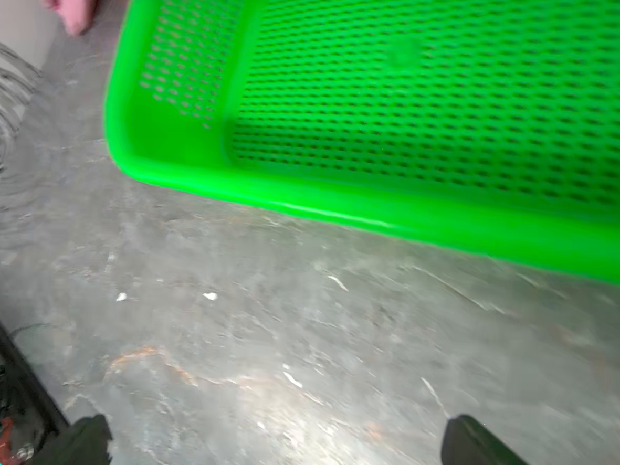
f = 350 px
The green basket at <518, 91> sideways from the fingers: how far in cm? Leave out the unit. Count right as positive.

14.6

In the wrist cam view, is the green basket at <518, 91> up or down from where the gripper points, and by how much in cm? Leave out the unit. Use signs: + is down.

-6.5

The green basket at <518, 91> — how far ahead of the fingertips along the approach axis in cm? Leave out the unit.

16.5

